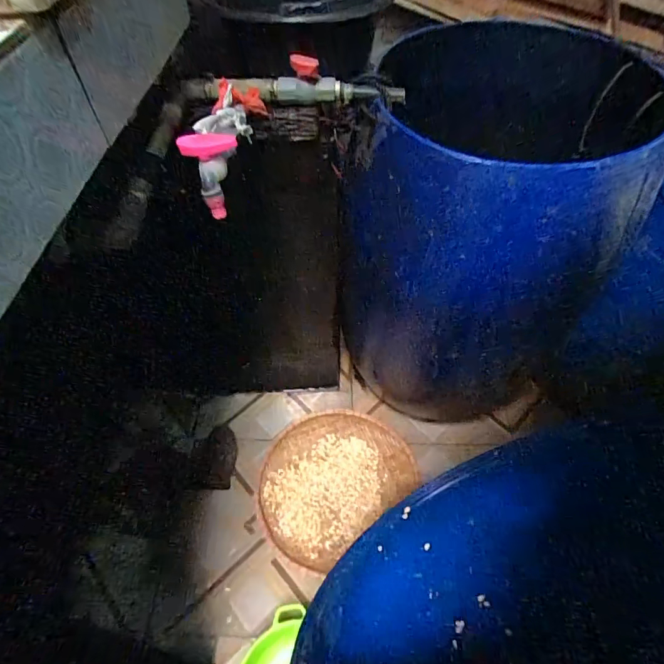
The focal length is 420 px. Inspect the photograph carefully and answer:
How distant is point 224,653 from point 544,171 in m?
0.97

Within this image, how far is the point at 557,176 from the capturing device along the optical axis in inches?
18.51

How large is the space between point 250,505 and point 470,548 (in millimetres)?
500

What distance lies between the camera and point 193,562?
2.909ft

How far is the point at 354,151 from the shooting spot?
605mm

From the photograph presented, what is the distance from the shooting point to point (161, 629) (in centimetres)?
80.1

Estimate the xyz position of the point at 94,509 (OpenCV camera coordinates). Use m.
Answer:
(-0.515, 0.385, 0.904)

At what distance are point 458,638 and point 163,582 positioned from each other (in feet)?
1.90

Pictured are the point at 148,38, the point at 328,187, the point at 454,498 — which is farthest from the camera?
the point at 454,498

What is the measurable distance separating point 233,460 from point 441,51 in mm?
950

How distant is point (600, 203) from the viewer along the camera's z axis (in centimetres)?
50.3

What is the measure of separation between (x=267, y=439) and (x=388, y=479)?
0.32 metres

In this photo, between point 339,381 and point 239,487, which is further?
point 339,381

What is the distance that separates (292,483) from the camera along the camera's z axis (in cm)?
97.6

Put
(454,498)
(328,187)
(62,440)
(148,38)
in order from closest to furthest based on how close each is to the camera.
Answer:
(148,38) < (328,187) < (454,498) < (62,440)

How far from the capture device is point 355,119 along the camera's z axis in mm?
576

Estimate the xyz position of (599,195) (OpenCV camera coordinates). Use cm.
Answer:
(31.7, -16.2, 49.5)

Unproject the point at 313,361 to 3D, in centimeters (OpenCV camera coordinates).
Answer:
(-4.8, 7.5, 107.6)

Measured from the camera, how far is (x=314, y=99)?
557mm

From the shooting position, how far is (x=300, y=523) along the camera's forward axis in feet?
3.04

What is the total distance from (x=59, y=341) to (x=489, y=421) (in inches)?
40.31

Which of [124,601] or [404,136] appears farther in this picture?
[124,601]

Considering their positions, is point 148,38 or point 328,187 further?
point 328,187
